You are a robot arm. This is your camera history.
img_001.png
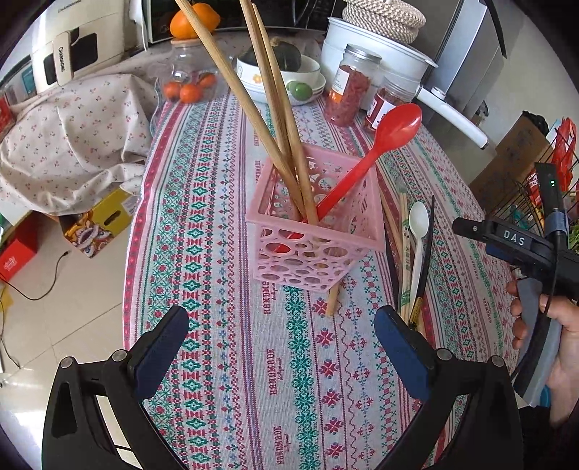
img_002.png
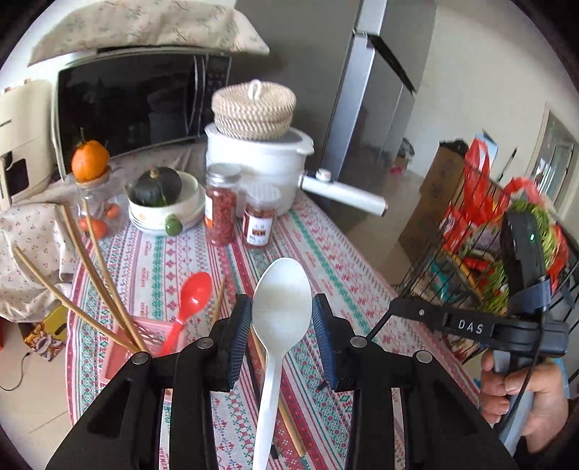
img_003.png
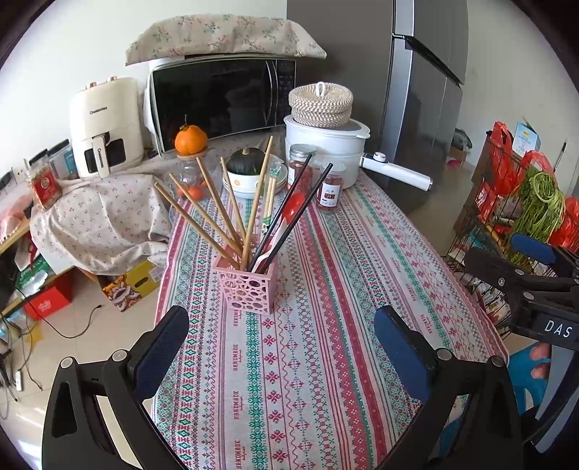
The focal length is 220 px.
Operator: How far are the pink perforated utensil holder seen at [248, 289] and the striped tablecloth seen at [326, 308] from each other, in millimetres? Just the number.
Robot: 130
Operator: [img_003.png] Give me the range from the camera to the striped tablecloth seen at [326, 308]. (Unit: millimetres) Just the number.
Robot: 337
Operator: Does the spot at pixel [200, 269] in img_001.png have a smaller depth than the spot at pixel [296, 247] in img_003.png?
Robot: Yep
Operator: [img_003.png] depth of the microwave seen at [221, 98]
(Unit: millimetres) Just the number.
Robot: 508
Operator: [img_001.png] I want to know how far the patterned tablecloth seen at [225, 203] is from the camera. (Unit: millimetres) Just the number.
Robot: 229
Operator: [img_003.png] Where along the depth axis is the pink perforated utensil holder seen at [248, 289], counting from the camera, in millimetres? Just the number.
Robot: 288
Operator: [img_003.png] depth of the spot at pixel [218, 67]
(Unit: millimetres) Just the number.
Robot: 437
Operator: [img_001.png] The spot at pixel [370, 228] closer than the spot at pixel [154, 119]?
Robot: Yep
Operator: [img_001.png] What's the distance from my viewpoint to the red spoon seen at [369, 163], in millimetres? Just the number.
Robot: 140
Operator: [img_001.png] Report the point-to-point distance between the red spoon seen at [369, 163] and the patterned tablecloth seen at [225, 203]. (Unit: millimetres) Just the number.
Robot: 152
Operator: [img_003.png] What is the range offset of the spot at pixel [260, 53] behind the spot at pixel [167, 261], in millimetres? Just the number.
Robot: 67
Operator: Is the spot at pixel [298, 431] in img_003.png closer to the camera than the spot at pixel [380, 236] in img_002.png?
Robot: Yep
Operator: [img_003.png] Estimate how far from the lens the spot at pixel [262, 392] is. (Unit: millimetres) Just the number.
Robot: 238
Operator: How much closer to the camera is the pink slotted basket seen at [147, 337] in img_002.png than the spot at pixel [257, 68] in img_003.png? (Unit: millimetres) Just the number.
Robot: 310
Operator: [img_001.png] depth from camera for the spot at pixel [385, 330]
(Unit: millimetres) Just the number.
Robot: 92
